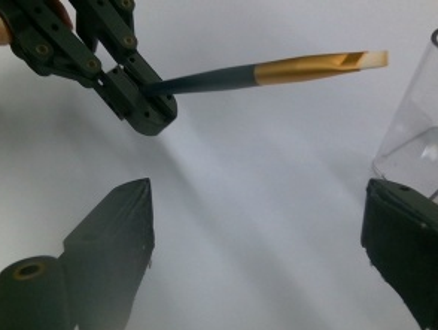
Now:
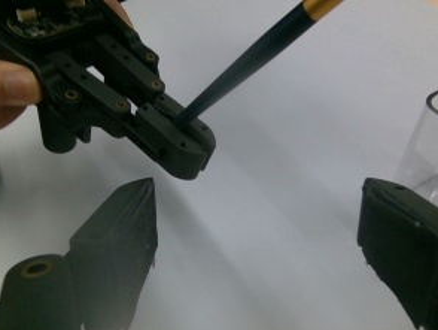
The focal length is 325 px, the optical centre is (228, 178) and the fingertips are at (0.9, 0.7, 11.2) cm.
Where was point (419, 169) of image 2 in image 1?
[415, 121]
